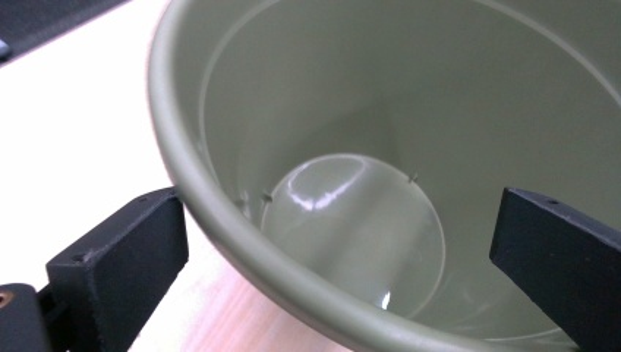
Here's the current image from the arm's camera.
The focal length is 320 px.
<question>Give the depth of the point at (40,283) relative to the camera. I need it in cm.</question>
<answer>Approximately 24.6 cm</answer>
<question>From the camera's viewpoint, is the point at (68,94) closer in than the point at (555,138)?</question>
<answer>No</answer>
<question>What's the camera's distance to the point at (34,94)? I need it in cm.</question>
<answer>Approximately 34.1 cm</answer>
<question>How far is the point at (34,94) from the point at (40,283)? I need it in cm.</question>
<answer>Approximately 21.6 cm</answer>
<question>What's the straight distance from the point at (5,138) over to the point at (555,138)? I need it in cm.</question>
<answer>Approximately 45.6 cm</answer>
